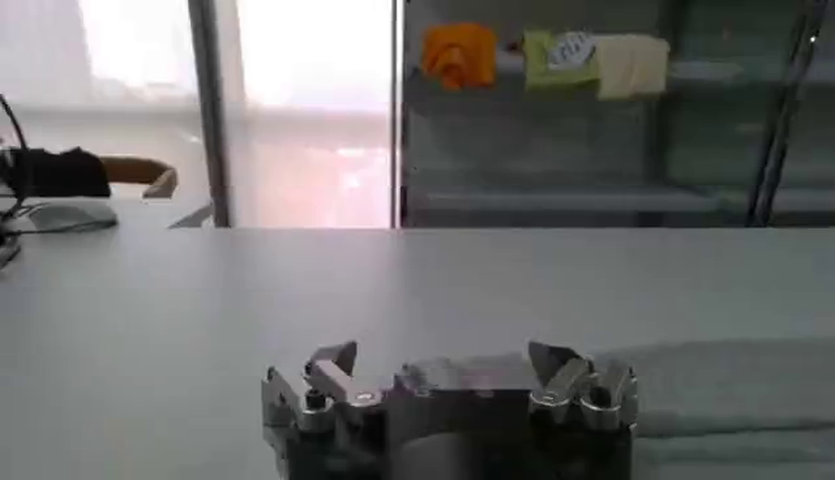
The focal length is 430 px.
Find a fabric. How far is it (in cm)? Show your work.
Location: (459, 46)
Endpoints: (423, 57), (495, 57)
Apparent span = 495 - 423 = 72 px
True span ≈ 17.9 cm
Distance from the camera = focal length · true span / apparent span = 430 · 17.9 / 72 = 106.9 cm
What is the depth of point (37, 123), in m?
1.62
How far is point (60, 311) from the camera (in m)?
0.37
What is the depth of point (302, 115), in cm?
164.0
